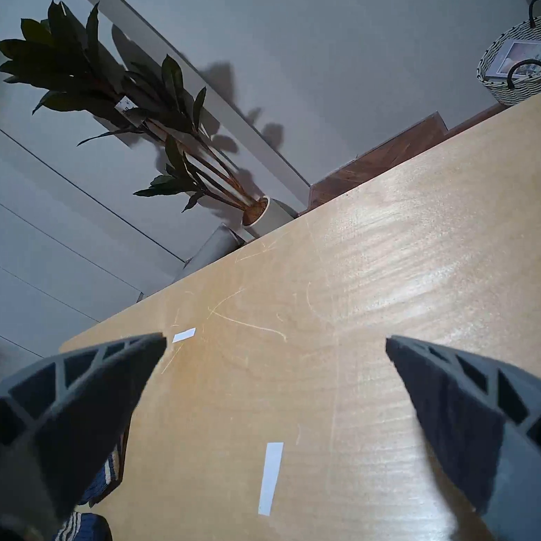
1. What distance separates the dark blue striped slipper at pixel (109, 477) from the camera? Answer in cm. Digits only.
30.8
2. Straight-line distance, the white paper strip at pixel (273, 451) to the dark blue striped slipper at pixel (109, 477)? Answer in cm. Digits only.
21.7
